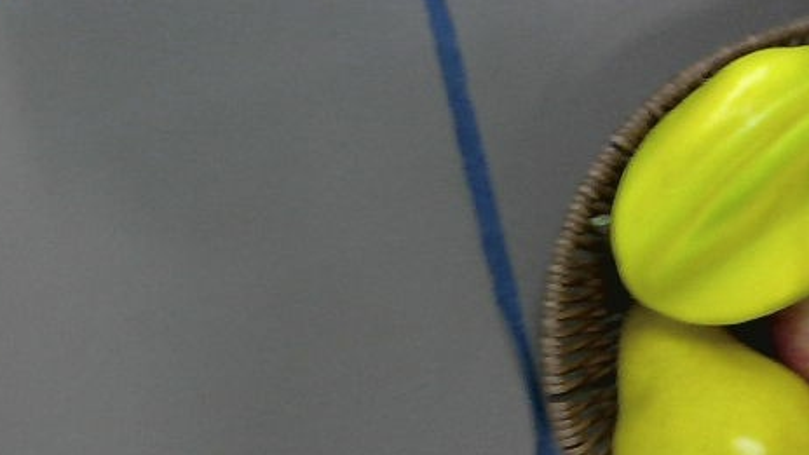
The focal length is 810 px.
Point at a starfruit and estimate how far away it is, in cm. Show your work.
Location: (738, 192)
Edge pixels: (720, 322), (760, 50)
Apparent size = √((760 - 720)² + (322 - 50)²) = 275 px
True size ≈ 9.2 cm
Distance from the camera = focal length · true size / apparent size = 810 · 9.2 / 275 = 27.1 cm
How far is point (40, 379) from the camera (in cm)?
36.1
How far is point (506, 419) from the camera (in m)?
0.335
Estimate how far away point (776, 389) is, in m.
0.259
